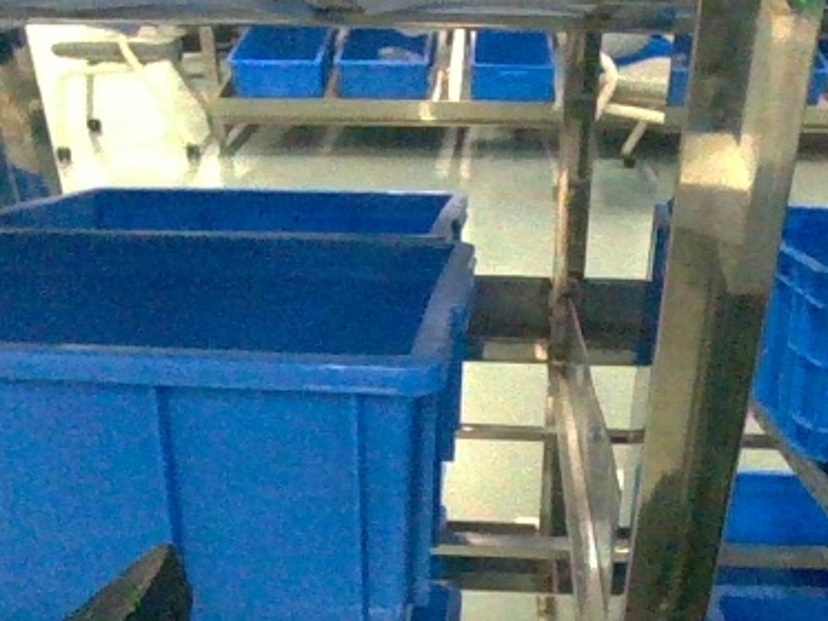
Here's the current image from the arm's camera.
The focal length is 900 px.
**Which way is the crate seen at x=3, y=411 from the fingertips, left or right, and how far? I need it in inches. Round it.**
10 inches left

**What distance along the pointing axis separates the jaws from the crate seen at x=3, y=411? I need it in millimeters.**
approximately 304 millimeters

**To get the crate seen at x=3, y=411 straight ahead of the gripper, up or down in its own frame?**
down

